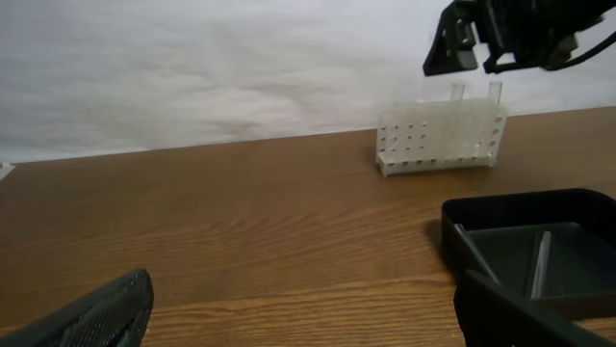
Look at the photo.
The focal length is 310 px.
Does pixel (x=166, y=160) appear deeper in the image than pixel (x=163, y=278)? yes
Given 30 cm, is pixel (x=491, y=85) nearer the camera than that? no
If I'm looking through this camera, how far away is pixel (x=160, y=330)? about 28.1 cm
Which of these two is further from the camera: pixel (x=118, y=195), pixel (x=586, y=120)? pixel (x=586, y=120)
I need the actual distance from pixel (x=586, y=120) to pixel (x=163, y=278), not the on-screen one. about 80.4 cm
